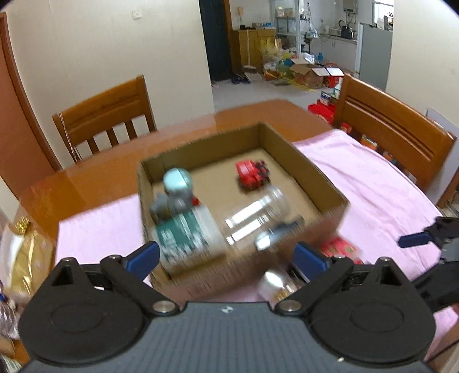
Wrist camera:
required jaw opening for the red toy car seen at 254,174: 50 mm.
the red toy car seen at 254,174 or the cardboard box seen at 209,158 farther away: The cardboard box.
line length the cardboard box seen at 209,158 to the red toy car seen at 254,174: 110 mm.
